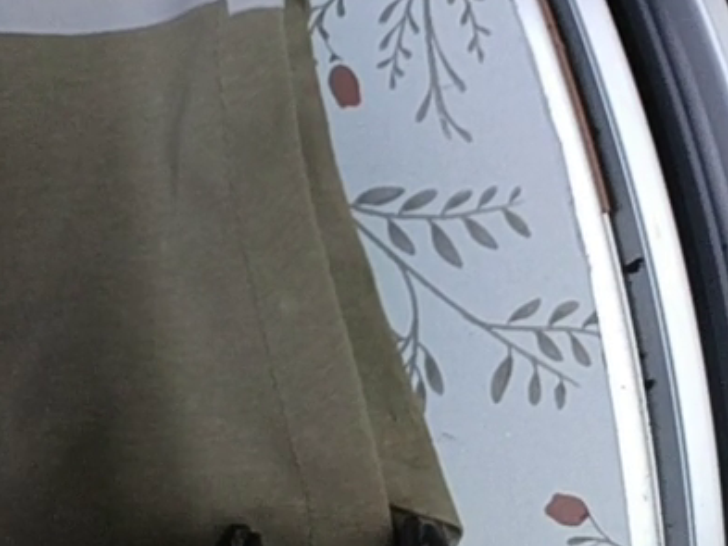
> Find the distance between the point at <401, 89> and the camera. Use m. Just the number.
0.112
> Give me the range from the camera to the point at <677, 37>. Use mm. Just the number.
126
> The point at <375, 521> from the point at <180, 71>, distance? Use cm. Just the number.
8.1
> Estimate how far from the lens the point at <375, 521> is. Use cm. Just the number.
9.4
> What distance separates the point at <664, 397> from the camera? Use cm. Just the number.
13.1
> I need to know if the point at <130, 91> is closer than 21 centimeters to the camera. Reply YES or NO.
YES
